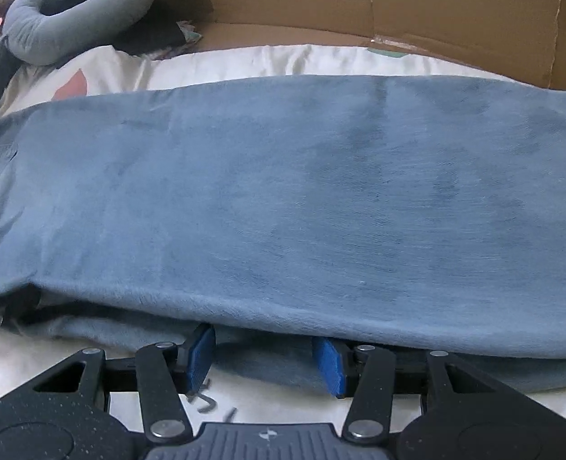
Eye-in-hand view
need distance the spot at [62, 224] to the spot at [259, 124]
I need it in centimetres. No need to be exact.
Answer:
20
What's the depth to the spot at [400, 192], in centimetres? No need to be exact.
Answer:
20
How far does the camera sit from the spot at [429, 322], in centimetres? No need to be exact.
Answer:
15
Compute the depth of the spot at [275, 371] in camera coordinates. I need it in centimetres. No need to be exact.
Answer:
14
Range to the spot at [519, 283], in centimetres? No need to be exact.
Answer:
15
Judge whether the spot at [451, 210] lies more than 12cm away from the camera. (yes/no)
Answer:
yes
